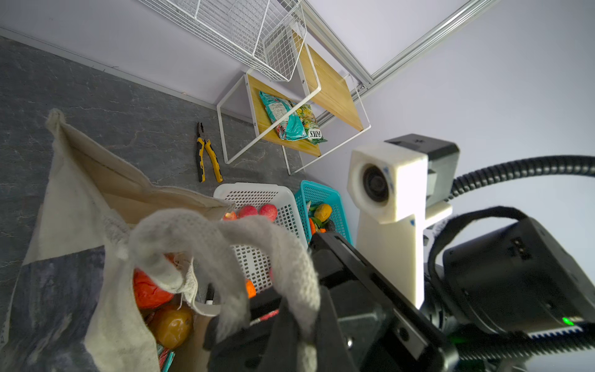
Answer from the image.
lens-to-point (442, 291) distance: 14.9 centimeters.
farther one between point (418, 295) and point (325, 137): Point (325, 137).
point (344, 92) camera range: 67.7 centimeters.
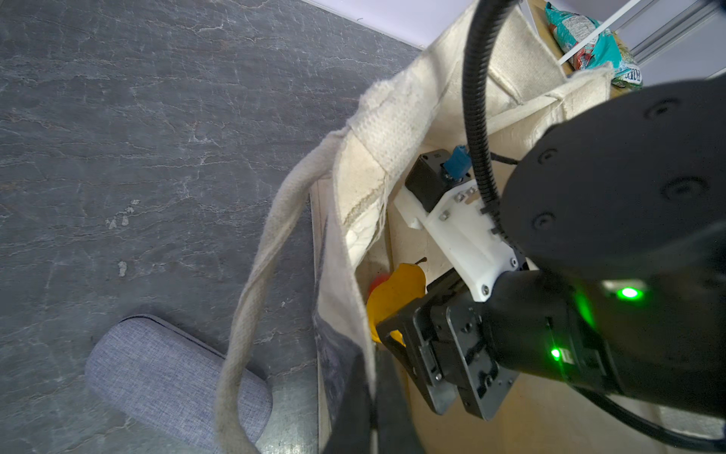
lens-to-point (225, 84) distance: 36.3 centimeters.
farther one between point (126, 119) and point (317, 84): Point (317, 84).
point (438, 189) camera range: 15.7 centimeters.
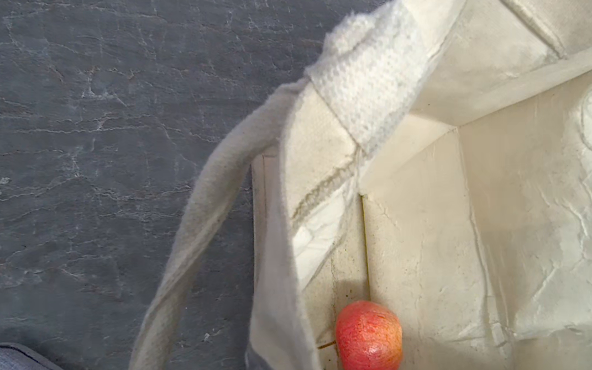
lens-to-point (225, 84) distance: 39.9 centimeters.
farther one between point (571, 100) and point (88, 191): Point (88, 191).
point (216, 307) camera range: 31.5 centimeters.
